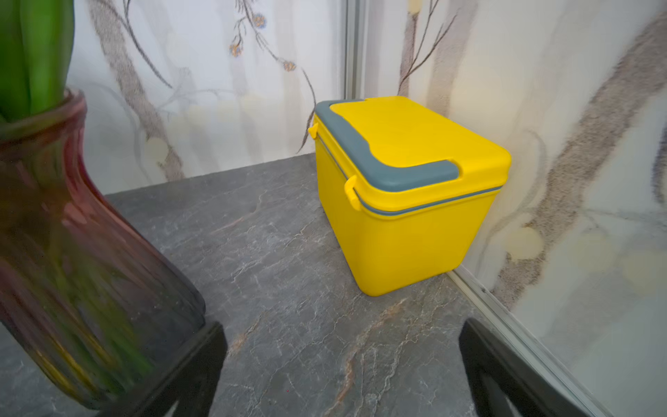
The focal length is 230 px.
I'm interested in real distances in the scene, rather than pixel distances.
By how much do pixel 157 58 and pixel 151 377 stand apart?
49.3 cm

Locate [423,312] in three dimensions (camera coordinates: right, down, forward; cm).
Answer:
(10.0, 11.9, 27.4)

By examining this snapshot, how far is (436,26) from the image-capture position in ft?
1.04

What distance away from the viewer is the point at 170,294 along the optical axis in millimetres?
196

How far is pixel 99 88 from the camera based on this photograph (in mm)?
379

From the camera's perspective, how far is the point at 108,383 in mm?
172

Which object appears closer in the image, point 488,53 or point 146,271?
point 146,271

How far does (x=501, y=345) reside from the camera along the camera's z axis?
0.08 m

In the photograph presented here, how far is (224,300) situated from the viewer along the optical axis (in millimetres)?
283

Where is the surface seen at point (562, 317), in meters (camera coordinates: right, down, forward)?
(0.244, 0.117, 0.256)

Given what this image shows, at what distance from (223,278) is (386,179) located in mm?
245

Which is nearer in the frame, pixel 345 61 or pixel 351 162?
pixel 351 162

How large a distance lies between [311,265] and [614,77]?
33.9cm

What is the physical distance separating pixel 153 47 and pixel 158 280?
15.37 inches

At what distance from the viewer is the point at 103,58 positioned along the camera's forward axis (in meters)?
0.37

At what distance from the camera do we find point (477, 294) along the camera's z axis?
0.999ft

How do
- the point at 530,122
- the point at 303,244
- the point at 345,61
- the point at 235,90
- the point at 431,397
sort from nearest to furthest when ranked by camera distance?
the point at 431,397 < the point at 530,122 < the point at 303,244 < the point at 235,90 < the point at 345,61
